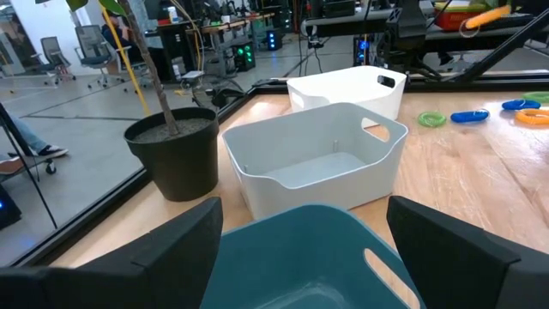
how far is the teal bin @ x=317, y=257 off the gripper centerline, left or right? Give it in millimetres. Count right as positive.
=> 23
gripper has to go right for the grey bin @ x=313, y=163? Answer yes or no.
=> Yes
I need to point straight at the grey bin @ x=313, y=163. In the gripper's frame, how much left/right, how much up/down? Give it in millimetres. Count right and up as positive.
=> (44, -98)
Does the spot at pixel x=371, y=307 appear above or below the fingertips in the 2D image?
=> Below
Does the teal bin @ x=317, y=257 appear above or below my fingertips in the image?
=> Below
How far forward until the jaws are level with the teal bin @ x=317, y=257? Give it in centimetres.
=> 9.1
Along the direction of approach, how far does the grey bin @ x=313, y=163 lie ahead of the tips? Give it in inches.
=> 11.7
